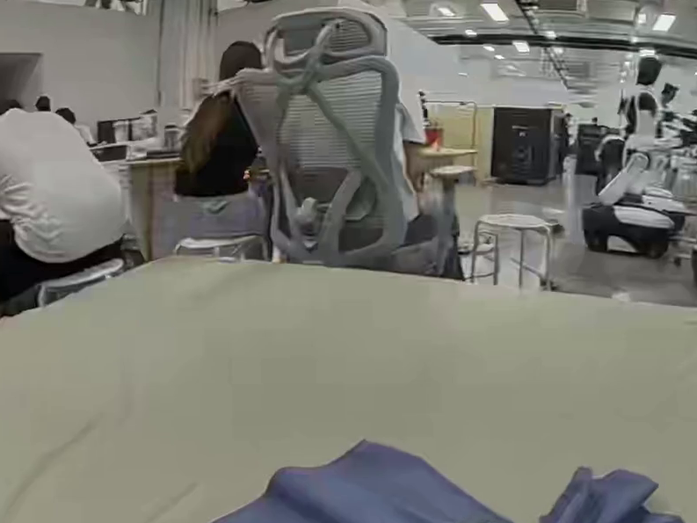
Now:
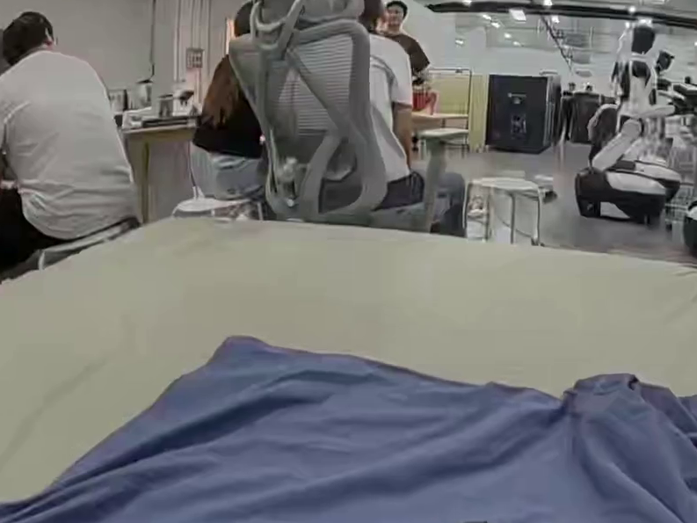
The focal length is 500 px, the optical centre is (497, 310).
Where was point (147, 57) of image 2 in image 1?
[153, 87]
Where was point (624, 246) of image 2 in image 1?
[632, 282]
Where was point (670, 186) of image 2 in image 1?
[676, 218]
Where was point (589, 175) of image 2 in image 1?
[596, 209]
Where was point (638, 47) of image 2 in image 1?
[643, 78]
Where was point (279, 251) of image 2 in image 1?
[292, 295]
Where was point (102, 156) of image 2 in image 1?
[107, 188]
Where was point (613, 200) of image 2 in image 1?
[620, 234]
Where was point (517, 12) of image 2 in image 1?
[520, 44]
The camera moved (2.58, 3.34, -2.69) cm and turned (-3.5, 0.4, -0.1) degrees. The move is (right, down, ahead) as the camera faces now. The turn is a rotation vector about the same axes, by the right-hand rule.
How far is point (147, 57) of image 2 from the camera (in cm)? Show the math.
In image 1: (153, 87)
Lens distortion: too large to triangulate
Depth by eye ≈ 569.9 cm
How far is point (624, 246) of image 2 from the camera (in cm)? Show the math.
In image 1: (632, 282)
Lens distortion: small
With the camera's turn undone = (632, 282) rotated by (3.5, -0.4, 0.1) degrees = (629, 252)
Disparity in y = 252 − 246 = 6 px, too small to triangulate
Depth by eye ≈ 309.4 cm
